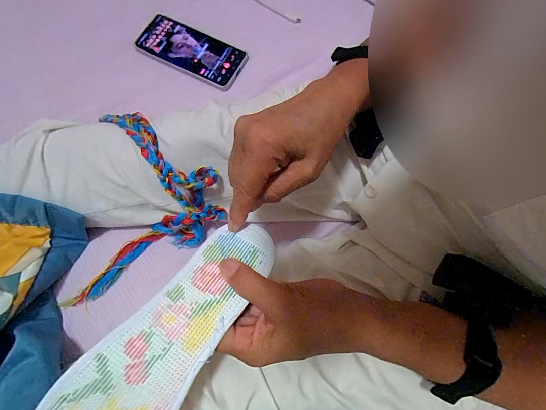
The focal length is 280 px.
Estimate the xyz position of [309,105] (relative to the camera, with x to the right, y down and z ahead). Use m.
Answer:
(0.027, -0.073, 0.209)

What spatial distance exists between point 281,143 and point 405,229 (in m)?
0.19

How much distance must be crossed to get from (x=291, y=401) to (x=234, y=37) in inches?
19.51

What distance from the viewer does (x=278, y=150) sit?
195 millimetres

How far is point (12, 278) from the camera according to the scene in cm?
29.4

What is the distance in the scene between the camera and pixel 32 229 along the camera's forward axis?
0.33 metres

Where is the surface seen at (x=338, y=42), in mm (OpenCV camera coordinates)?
(109, -269, 473)

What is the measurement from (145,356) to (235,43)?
1.479 ft

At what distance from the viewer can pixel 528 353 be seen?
0.23 meters

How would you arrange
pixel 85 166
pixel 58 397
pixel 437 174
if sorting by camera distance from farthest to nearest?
pixel 85 166, pixel 437 174, pixel 58 397

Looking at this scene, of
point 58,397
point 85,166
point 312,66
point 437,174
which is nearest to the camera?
point 58,397

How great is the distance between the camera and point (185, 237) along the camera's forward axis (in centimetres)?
36.3

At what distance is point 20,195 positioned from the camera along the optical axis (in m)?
0.31

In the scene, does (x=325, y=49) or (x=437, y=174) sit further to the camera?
(x=325, y=49)

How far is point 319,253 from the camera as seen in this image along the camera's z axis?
34.4 centimetres

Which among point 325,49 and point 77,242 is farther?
point 325,49

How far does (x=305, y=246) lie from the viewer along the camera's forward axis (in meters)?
0.36

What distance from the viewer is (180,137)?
313 millimetres

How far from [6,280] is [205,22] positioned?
0.45m

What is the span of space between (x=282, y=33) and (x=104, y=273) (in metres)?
0.45

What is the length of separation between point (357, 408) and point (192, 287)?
188 millimetres

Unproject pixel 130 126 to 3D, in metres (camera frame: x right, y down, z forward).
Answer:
(-0.162, -0.089, 0.323)
